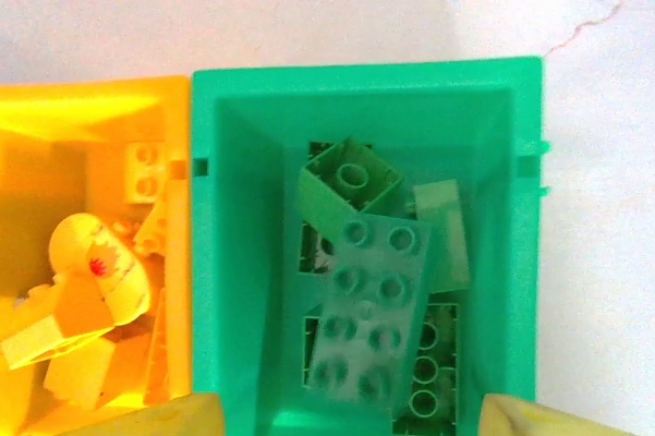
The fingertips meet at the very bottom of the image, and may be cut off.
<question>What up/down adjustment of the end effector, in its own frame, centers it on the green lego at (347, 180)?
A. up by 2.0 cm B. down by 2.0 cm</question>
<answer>A.</answer>
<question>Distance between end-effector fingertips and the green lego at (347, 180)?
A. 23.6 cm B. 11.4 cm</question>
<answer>B.</answer>
